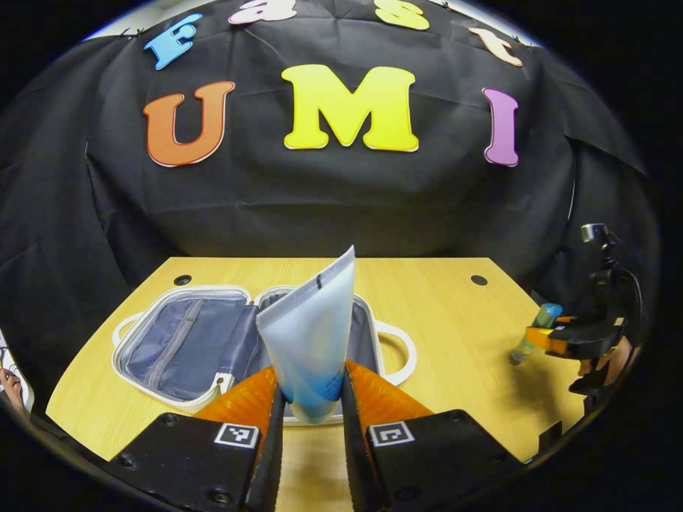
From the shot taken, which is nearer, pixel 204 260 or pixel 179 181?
pixel 179 181

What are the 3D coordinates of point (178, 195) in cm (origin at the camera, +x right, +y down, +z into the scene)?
(-46.4, -20.7, 54.6)

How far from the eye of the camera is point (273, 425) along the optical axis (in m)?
0.068

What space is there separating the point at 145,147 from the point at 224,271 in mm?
527

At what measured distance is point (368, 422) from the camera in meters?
0.074

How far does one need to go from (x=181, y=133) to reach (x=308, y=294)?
712 mm

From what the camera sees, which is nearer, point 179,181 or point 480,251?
point 179,181

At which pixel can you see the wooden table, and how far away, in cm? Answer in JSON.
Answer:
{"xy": [437, 319], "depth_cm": 45.6}

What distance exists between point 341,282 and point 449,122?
2.180 ft

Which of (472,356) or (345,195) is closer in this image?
(472,356)

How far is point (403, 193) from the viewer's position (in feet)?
1.942

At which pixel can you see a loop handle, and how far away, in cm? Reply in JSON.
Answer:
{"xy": [400, 349], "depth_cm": 37.9}

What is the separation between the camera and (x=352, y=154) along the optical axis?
54.1 cm

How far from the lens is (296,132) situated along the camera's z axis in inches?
20.02

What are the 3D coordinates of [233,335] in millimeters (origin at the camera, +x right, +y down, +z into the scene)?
(-160, 135, 308)

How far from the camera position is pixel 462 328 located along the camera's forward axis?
429 millimetres

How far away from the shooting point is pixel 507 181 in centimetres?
57.1

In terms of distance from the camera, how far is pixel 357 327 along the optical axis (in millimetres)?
404

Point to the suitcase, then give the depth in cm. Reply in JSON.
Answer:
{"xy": [191, 349], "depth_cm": 29.0}

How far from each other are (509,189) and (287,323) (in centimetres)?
79.5
